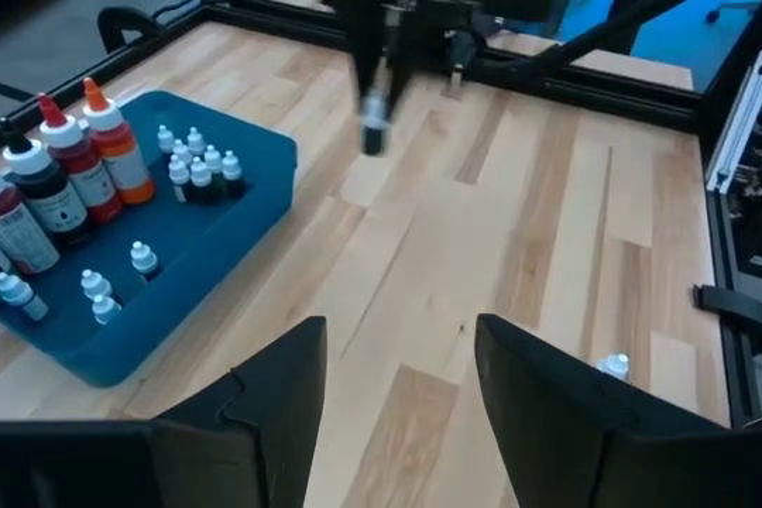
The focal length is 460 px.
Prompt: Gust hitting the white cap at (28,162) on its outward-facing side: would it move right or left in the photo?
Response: Right

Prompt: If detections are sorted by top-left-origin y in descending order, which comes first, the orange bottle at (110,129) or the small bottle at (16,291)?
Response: The small bottle

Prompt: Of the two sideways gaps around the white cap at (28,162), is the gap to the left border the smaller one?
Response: Yes

